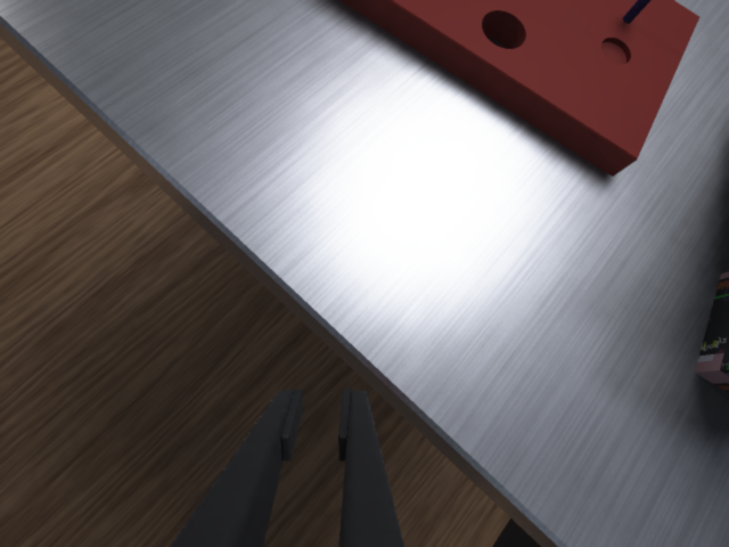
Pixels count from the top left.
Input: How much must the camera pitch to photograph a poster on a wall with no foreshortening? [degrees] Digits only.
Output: 71
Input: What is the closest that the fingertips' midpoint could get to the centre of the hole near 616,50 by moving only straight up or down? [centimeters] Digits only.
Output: 21.4
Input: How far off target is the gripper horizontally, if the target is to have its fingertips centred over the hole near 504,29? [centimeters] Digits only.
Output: 18.4
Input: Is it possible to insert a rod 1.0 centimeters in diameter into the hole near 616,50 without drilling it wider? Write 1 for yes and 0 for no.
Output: 1
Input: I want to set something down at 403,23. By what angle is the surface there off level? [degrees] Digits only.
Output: 90
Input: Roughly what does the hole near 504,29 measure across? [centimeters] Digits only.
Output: 2.2
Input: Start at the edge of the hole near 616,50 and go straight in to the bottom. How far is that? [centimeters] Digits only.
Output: 0.3
